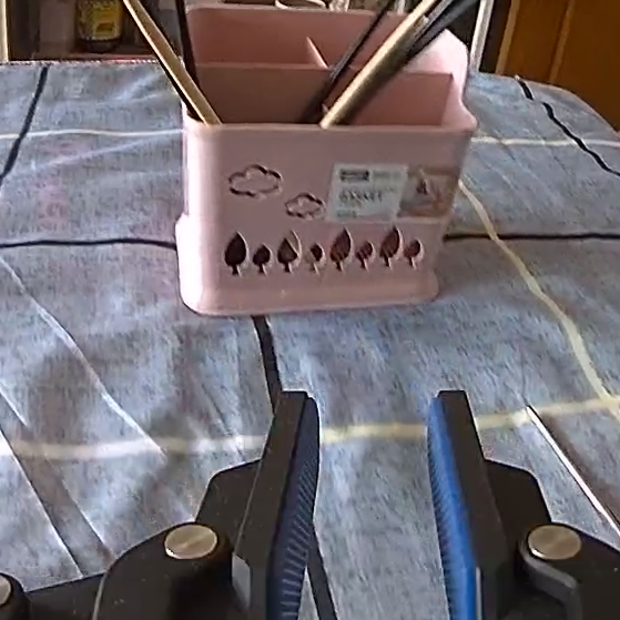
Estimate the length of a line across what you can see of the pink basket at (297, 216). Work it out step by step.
True size ≈ 14.0 cm
Edges: (184, 157), (460, 172)
Size in pixels = sqrt((460 - 184)^2 + (172 - 157)^2) = 276 px
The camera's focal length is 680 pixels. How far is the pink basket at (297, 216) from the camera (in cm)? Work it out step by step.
Depth = focal length * true size / size in pixels = 680 * 14.0 / 276 = 34.5 cm
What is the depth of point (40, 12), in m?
1.384
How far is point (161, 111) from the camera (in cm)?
54.0
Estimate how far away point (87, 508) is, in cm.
24.0
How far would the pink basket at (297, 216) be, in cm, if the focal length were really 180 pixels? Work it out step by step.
Depth = focal length * true size / size in pixels = 180 * 14.0 / 276 = 9.1 cm
